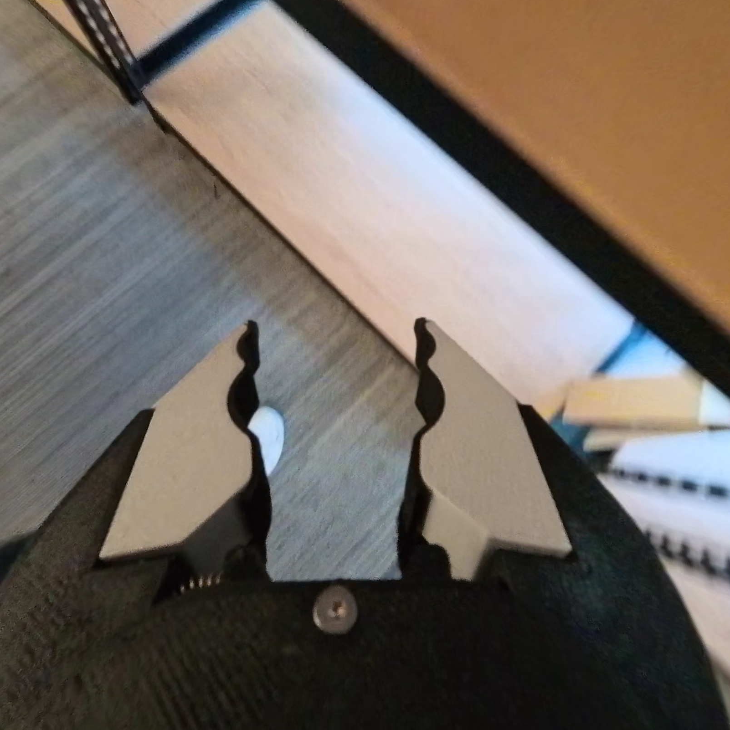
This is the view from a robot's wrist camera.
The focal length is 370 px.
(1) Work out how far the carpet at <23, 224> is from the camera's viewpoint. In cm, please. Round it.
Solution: 84cm.
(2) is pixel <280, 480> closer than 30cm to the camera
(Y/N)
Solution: N.
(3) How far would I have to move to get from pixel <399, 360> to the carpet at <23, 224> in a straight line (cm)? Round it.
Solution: 99cm.
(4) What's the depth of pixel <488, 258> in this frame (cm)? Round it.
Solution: 85cm.
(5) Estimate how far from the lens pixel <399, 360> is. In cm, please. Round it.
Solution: 89cm.
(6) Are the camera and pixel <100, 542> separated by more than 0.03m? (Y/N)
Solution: Y.
